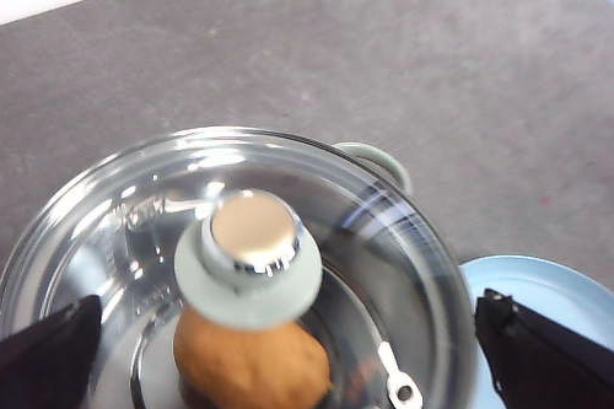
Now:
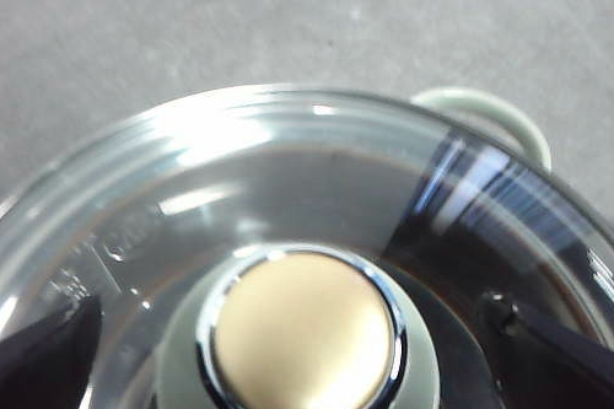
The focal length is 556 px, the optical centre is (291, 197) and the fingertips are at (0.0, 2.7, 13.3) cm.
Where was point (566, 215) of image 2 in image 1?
[419, 225]
